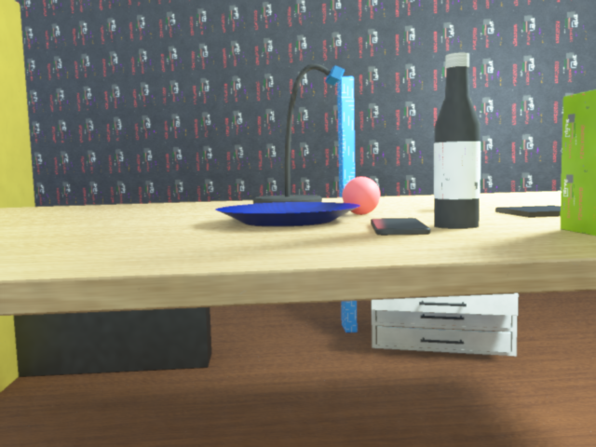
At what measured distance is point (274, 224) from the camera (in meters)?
0.801

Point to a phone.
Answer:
(399, 226)

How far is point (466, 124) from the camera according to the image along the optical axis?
70.9cm

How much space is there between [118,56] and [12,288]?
14.642 ft

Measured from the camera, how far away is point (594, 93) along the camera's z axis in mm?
618

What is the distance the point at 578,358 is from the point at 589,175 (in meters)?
1.636

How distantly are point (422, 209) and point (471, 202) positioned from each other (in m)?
0.314

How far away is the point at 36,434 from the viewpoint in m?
1.532

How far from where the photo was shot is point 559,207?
0.912 m

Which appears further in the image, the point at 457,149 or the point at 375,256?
the point at 457,149

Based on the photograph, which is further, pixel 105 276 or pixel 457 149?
pixel 457 149

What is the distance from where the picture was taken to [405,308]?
195.9 centimetres

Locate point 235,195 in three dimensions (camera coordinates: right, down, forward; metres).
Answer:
(-0.505, -0.228, 4.375)

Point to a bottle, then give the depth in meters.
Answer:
[456,152], 0.714 meters

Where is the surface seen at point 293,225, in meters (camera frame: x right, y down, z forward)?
(-0.006, 0.003, 0.804)

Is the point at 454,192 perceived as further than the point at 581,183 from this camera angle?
Yes

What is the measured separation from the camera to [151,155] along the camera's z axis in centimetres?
451.8

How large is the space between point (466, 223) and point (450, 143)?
0.107 m

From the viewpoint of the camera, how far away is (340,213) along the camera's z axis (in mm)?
812
